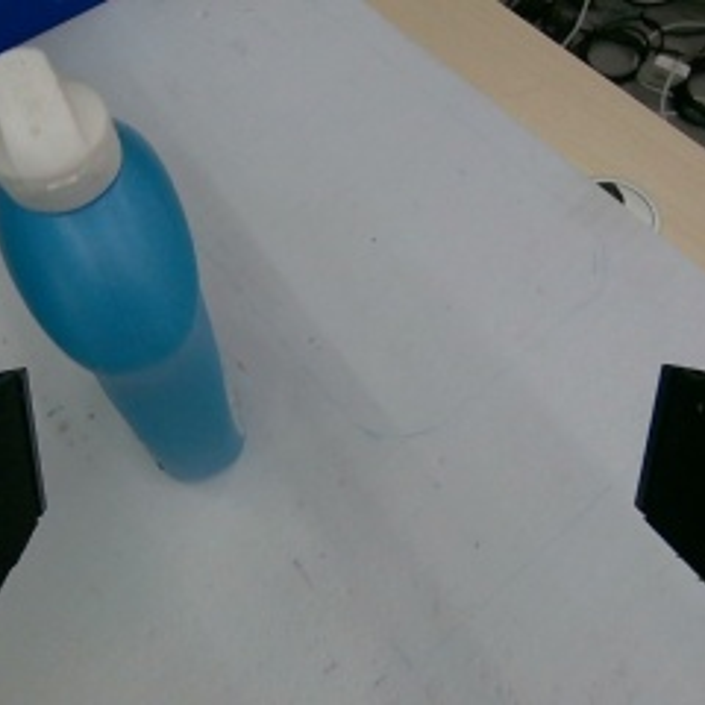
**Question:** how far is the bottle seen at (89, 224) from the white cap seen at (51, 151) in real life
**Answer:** 2.0 cm.

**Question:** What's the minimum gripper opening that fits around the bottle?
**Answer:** 4.5 cm.

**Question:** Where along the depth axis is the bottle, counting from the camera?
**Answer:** 15.3 cm.

